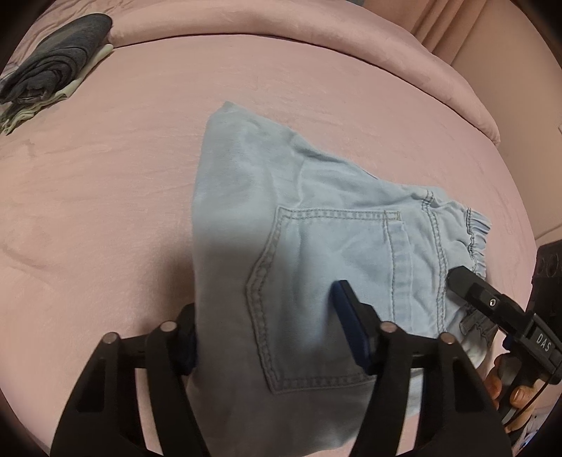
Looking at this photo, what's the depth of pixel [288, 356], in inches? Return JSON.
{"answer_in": 3.7}

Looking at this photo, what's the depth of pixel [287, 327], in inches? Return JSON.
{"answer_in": 3.9}

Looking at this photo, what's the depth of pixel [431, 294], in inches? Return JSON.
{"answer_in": 4.7}

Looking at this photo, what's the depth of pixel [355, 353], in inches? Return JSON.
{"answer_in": 3.0}

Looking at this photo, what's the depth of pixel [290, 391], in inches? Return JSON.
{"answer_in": 3.4}

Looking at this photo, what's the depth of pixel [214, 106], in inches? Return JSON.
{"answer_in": 7.1}

